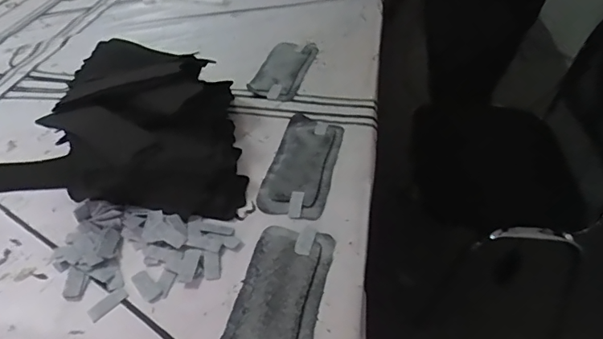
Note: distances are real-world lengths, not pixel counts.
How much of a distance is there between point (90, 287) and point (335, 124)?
0.479 metres

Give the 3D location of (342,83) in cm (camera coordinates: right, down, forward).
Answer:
(8.8, -18.4, 99.2)

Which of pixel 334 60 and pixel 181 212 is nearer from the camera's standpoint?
pixel 181 212

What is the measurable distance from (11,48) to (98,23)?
8.16 inches

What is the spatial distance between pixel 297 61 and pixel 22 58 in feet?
2.037

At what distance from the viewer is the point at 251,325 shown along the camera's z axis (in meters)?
0.539

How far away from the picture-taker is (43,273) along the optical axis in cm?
58.7

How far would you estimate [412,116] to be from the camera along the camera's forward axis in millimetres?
1642

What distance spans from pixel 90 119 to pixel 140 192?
0.136 metres

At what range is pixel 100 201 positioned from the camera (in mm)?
651

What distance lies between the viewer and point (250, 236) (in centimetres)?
64.2

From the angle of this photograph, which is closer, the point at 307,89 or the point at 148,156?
the point at 148,156

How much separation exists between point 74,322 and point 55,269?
0.090 m

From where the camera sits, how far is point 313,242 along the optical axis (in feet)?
2.056

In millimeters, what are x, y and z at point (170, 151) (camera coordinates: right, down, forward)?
(-188, -26, 668)

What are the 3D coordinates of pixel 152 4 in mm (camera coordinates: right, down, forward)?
(-411, -456, 1285)

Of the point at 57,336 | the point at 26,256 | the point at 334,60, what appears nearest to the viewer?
the point at 57,336

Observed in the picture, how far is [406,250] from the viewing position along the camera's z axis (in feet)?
5.086

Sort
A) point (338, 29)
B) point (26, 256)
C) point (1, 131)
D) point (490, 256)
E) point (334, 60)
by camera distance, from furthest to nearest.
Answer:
point (490, 256)
point (338, 29)
point (334, 60)
point (1, 131)
point (26, 256)

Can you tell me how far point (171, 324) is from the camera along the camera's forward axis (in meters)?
0.538

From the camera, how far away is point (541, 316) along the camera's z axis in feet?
4.773

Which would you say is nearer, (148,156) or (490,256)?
(148,156)

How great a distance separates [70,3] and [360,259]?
3.824 feet
